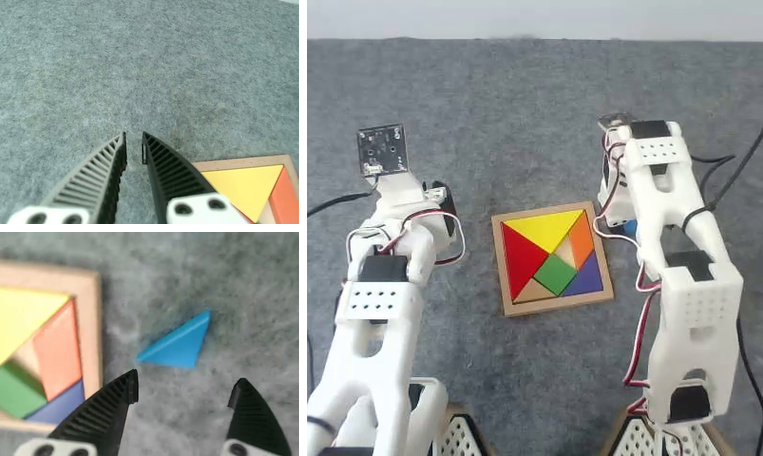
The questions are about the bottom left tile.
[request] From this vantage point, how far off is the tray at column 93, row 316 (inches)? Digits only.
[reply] 4
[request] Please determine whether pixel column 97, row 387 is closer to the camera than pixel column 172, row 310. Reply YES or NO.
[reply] NO
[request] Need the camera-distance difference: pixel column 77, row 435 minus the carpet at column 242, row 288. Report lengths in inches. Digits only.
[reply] -1
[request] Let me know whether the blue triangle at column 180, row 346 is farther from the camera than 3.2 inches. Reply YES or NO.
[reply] YES
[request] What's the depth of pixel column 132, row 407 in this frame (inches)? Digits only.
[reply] 6
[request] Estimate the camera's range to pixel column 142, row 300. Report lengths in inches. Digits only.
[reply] 4
